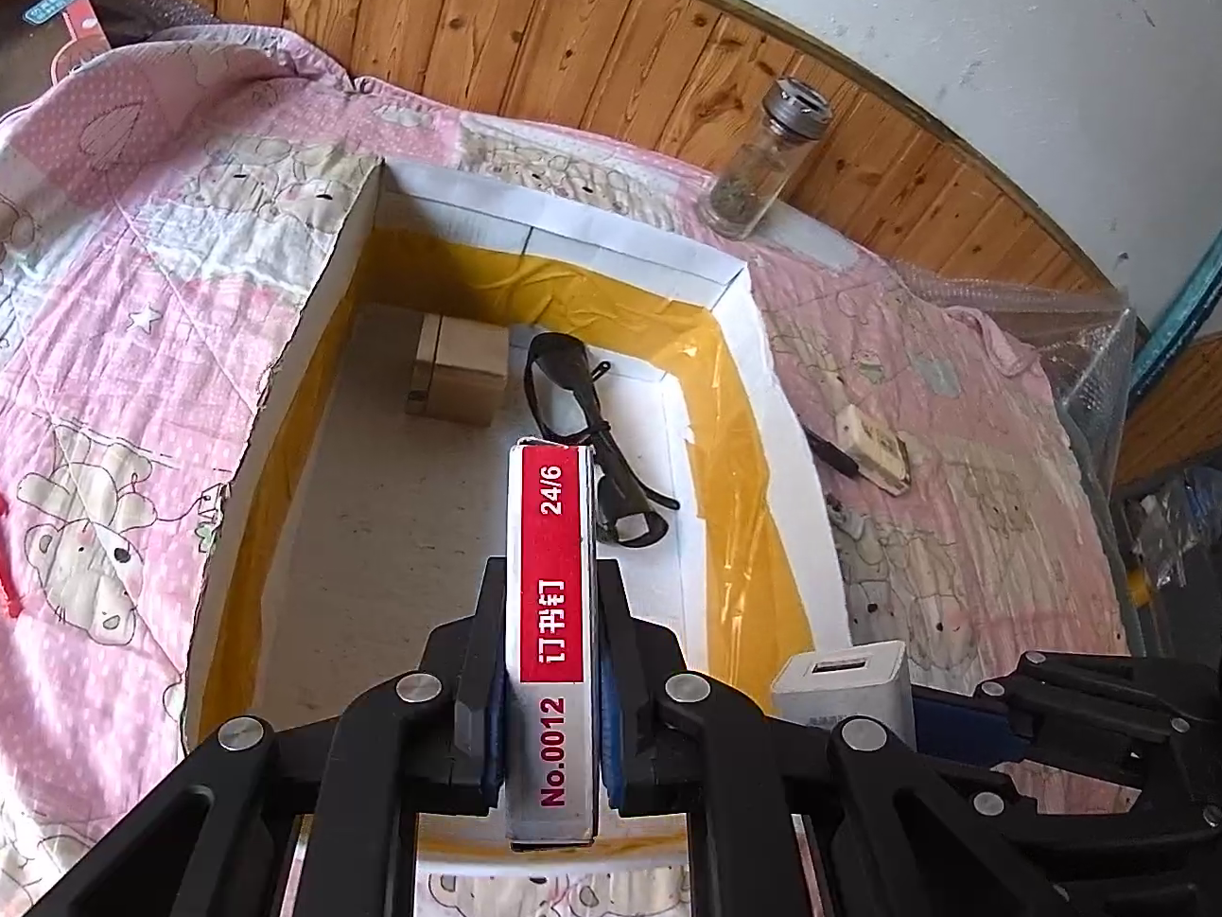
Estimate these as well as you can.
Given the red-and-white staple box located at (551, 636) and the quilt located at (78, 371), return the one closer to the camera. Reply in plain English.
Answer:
Going with the red-and-white staple box.
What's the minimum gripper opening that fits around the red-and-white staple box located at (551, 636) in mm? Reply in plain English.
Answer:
Close to 14 millimeters.
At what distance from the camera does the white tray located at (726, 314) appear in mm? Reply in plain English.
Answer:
It's 341 millimeters away.
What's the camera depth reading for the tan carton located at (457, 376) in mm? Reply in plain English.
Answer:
I'd say 312 millimeters.
